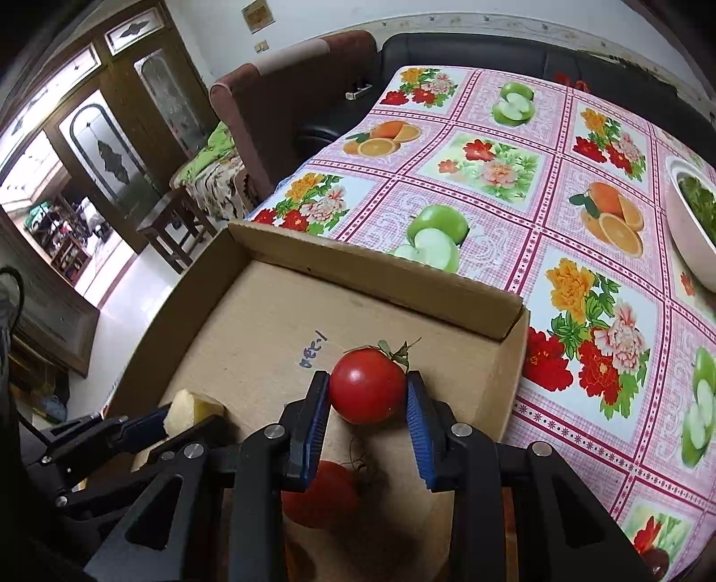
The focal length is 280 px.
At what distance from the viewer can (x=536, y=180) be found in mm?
187

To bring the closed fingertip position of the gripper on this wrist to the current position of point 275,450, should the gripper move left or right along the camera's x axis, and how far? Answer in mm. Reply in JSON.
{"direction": "left", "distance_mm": 27}

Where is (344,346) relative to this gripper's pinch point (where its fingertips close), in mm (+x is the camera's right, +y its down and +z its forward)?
(-13, -15, 20)

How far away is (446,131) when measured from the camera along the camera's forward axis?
24.4cm

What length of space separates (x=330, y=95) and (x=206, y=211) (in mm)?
1318

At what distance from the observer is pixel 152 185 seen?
6.443 feet

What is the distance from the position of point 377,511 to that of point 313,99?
142.3cm

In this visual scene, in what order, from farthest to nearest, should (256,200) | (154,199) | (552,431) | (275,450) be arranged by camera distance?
(154,199) → (256,200) → (552,431) → (275,450)

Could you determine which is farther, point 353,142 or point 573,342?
point 353,142

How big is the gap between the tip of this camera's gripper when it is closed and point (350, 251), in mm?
66

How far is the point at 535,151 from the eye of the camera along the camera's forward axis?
20.1 cm

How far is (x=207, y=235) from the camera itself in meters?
1.699

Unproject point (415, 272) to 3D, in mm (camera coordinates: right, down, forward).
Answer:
(23, -16, 124)

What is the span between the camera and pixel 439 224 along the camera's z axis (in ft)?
0.601

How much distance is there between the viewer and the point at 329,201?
8.94 inches

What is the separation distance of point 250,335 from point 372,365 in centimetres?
9.7

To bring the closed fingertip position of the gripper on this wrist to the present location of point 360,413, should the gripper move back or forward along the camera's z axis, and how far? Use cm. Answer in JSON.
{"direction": "back", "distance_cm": 2.3}

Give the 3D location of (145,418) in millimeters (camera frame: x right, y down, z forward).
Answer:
(-124, 62, 109)

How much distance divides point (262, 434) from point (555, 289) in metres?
0.170

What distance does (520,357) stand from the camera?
94mm

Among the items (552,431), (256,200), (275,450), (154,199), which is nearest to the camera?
(275,450)

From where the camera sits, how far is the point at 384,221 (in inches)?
7.81

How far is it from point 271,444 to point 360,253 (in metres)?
0.096

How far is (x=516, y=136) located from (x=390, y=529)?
0.335 metres

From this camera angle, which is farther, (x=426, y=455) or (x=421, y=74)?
(x=421, y=74)

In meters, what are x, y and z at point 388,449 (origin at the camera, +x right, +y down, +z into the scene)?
(0.011, 0.066, 0.117)

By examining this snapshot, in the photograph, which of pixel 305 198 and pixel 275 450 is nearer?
pixel 275 450
